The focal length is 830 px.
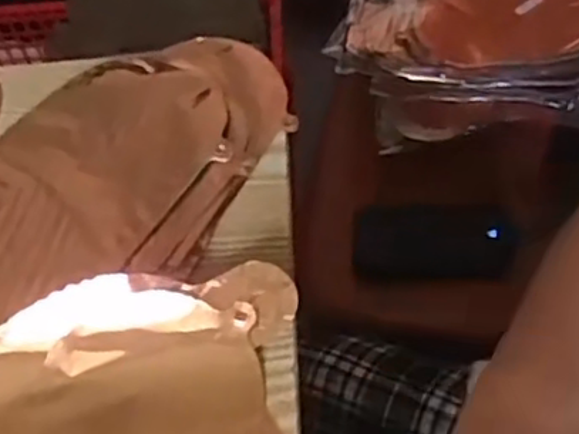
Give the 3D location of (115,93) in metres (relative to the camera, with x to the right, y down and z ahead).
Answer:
(-0.112, -0.081, 0.552)

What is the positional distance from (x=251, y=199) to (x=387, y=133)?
0.411 m

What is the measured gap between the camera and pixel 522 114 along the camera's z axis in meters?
0.833

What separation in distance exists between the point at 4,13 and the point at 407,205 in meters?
0.529

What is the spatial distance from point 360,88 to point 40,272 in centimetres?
46.8

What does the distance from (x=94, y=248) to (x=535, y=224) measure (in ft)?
1.614

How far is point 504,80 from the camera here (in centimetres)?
83.6

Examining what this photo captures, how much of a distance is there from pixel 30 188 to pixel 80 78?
0.089m

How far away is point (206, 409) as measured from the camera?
411 mm

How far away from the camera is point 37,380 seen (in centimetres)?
42.3

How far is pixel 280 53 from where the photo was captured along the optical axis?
3.027ft

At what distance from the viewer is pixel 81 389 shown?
0.419 meters

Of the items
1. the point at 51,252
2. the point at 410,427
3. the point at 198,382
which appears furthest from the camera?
the point at 410,427

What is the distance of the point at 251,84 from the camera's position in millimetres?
545

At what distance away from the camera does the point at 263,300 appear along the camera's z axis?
0.430m

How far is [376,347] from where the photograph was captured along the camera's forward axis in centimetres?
68.6

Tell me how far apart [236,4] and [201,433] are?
0.673 meters

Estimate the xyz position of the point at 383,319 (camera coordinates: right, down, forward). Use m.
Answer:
(0.094, 0.102, 0.821)

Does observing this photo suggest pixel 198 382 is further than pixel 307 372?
No

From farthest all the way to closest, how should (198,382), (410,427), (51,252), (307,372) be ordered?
(307,372) > (410,427) > (51,252) > (198,382)

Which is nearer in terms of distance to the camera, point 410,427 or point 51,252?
point 51,252

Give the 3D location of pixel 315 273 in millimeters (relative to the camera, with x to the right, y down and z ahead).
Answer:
(27, 57, 837)

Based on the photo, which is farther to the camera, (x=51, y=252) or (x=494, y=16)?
(x=494, y=16)
